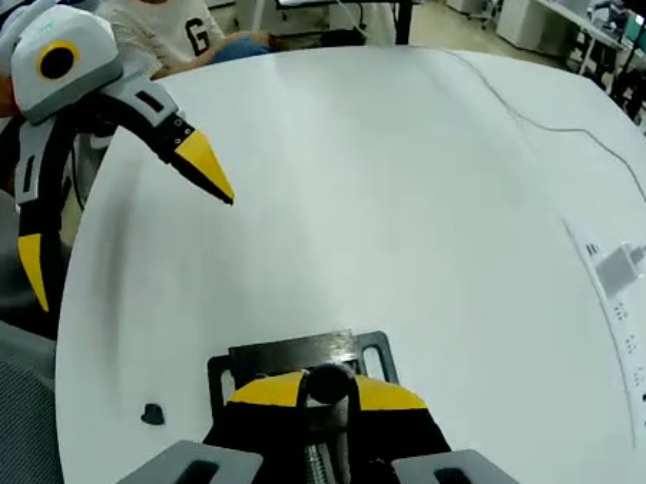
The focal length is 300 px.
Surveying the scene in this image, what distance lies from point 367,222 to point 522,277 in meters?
0.16

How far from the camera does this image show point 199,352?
0.21m

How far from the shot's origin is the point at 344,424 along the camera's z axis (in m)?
0.15

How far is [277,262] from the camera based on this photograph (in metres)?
0.25

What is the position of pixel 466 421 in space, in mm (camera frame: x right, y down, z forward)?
(107, 136, 181)

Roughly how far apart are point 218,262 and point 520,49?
3.62 meters

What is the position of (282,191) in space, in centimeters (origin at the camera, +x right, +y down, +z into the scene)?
(-3.9, -5.0, 29.5)

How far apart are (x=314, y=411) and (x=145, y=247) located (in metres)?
0.22

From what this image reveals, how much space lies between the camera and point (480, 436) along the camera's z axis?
6.82 inches

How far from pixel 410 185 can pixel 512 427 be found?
248 mm

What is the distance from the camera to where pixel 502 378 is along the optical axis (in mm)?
195

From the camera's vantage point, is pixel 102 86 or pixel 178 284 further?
pixel 178 284

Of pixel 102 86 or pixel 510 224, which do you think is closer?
pixel 102 86

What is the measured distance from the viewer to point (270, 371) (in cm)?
16.6

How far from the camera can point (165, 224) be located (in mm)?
277

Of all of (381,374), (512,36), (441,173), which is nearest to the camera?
(381,374)

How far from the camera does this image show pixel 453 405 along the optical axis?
189 mm

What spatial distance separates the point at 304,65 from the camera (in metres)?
0.44

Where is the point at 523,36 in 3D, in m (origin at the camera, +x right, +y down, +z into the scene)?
(2.078, -2.076, 2.066)

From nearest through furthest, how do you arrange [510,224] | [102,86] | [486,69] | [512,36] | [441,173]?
[102,86], [510,224], [441,173], [486,69], [512,36]

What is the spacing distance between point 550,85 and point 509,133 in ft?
1.06

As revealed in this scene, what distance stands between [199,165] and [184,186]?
0.533 ft

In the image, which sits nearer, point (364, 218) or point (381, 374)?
point (381, 374)
